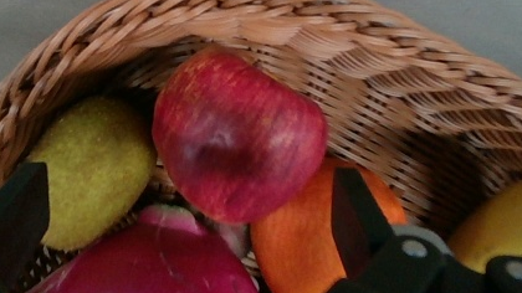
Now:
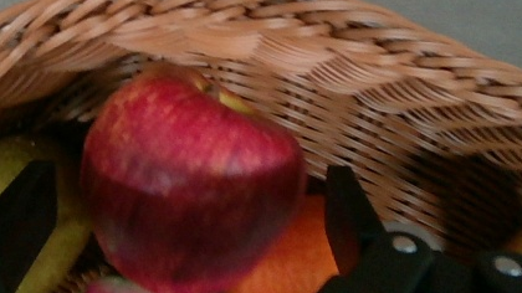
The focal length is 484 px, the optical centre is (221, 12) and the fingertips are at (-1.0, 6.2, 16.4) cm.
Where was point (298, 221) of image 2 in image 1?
[318, 173]
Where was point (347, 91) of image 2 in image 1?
[360, 75]
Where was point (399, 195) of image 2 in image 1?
[396, 164]
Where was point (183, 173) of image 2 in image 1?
[240, 123]
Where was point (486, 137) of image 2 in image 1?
[470, 118]
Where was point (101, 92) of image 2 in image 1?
[159, 66]
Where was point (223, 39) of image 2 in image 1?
[270, 29]
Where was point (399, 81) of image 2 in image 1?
[404, 69]
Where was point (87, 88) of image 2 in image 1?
[149, 62]
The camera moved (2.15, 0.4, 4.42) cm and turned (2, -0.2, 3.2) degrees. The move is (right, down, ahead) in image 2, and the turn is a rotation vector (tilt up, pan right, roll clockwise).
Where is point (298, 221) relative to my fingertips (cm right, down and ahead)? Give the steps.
In image 1: (318, 173)
Lens distortion: small
Corrected for the turn = (318, 173) rotated by (-2, 0.2, -3.2) degrees = (330, 186)
Disparity in y = 186 - 221 = -35 px
Pixels from centre = 186 - 12 = 174 px
Depth = (focal length * move down - pixels from centre * move ahead) / disparity = (484 * 0.4 - 174 * 4.42) / (-35) = (193.6 - 769.08) / (-35) = -575.48 / (-35) = 16.4 cm
Right of the camera = (x - centre x) * depth / focal length = (298 - 221) * 16.4 / 484 = 2.6 cm
Down from the camera = (y - centre y) * depth / focal length = (221 - 12) * 16.4 / 484 = 7.1 cm
From the fingertips = (right, down, depth) - fingertips = (2.6, 7.1, 16.4) - (-1.0, 6.2, 16.4) = (3.6, 0.9, 0.0) cm
If I closed now, would that point be between the fingertips? maybe
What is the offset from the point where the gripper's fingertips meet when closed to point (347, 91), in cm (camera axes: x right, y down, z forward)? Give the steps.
In image 1: (360, 75)
Lens distortion: small
Corrected for the turn = (360, 75) rotated by (-2, 0.2, -3.2) degrees = (366, 84)
Disparity in x = 366 - 347 = 19 px
Pixels from centre = 366 - 221 = 145 px
Depth = (focal length * move right - pixels from centre * move ahead) / disparity = (484 * 2.15 - 145 * 4.42) / 19 = (1040.6 - 640.9) / 19 = 399.7 / 19 = 21.0 cm
Right of the camera = (x - centre x) * depth / focal length = (347 - 221) * 21.0 / 484 = 5.5 cm
Down from the camera = (y - centre y) * depth / focal length = (91 - 12) * 21.0 / 484 = 3.4 cm
From the fingertips = (right, down, depth) - fingertips = (5.5, 3.4, 21.0) - (-1.0, 6.2, 16.4) = (6.5, -2.8, 4.6) cm
If I closed now, would that point be between the fingertips? no
